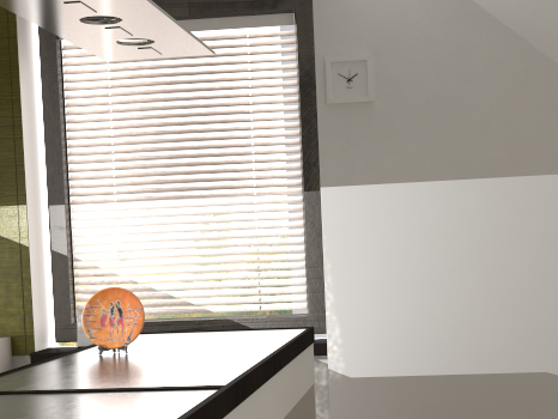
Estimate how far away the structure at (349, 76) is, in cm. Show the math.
Endpoints: (326, 79), (372, 79)
Real size ≈ 18.1 cm
Size in pixels = 372 − 326 = 46 px
Focal length ≈ 1060 px
Depth = focal length × real size ÷ size in pixels = 1060 × 18.1 ÷ 46 = 417.1 cm
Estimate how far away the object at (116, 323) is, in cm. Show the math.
Endpoints: (112, 286), (112, 349)
Real size ≈ 18.3 cm
Size in pixels = 349 − 286 = 63 px
Depth = focal length × real size ÷ size in pixels = 1060 × 18.3 ÷ 63 = 307.9 cm
